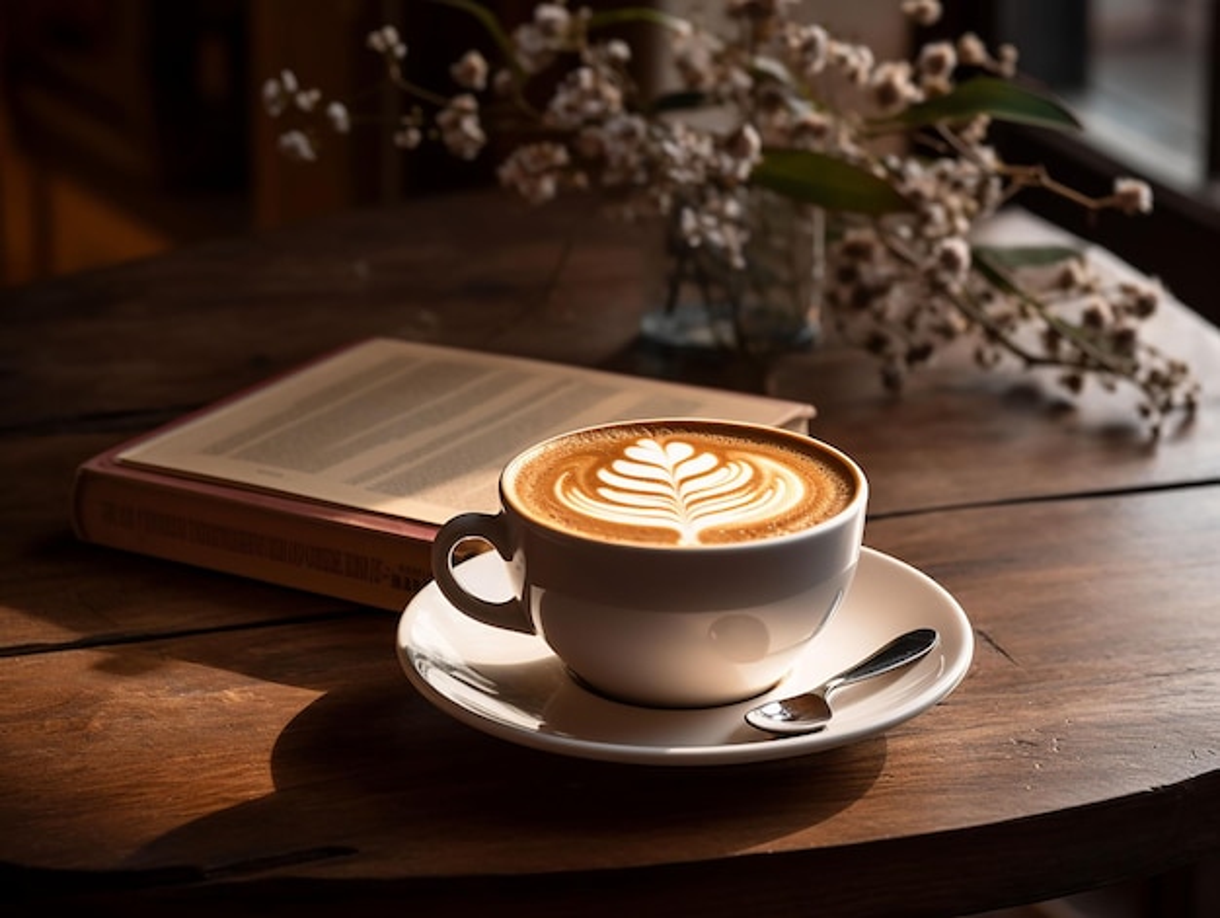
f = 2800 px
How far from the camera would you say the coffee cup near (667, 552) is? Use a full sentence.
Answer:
The coffee cup near (667, 552) lies at roughly 72.6 centimeters from the camera.
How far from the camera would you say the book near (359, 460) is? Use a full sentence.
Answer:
The book near (359, 460) lies at roughly 90.8 centimeters from the camera.
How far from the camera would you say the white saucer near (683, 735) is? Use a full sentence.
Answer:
The white saucer near (683, 735) lies at roughly 74.5 centimeters from the camera.
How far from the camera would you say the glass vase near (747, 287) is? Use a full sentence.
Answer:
The glass vase near (747, 287) lies at roughly 111.7 centimeters from the camera.
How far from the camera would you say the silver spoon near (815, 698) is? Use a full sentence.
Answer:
The silver spoon near (815, 698) lies at roughly 75.5 centimeters from the camera.
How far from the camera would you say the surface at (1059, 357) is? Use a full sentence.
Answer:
The surface at (1059, 357) lies at roughly 109.0 centimeters from the camera.
